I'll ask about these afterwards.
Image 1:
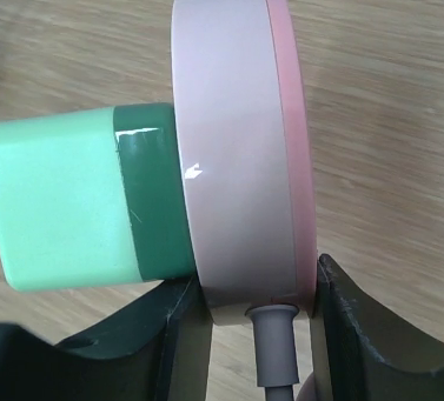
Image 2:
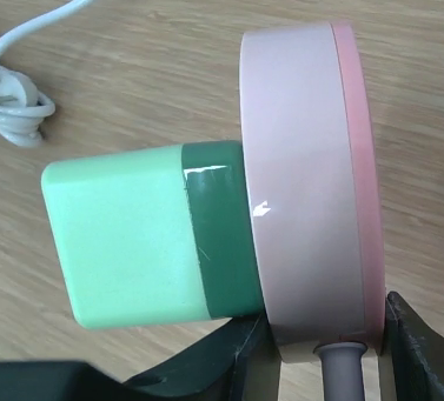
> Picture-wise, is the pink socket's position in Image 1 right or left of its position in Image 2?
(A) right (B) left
B
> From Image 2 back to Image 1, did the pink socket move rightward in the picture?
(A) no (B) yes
A
